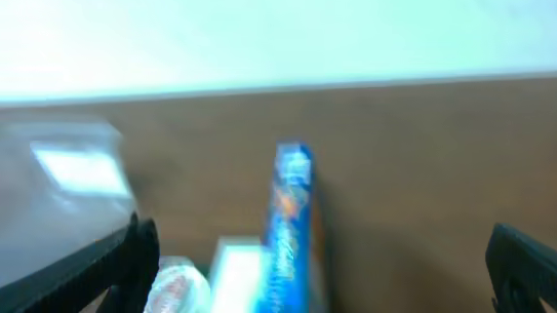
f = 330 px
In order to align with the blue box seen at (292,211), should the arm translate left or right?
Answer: left
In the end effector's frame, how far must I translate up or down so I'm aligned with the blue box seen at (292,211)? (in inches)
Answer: 3.0 inches down
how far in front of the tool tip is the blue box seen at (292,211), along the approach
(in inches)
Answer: 4.3 inches
